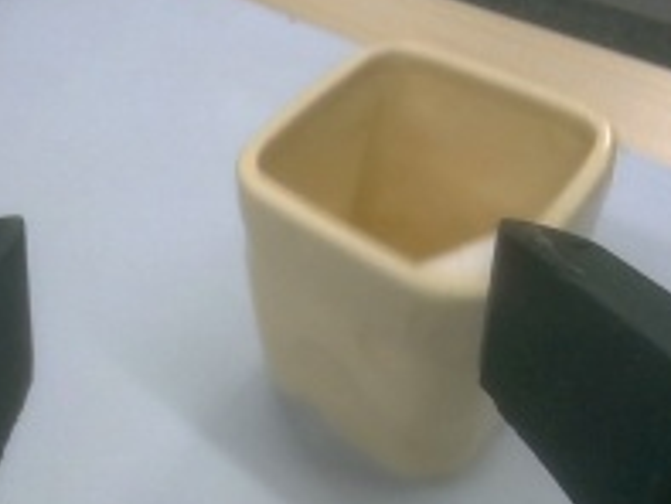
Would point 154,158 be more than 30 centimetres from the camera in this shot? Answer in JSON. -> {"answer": true}
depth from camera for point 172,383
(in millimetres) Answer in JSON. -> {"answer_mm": 288}
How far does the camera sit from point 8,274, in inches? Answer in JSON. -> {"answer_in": 3.2}
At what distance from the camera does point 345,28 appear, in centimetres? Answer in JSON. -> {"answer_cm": 47.4}
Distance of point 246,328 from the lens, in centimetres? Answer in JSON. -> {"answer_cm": 30.6}
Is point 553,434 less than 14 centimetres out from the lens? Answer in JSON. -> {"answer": true}
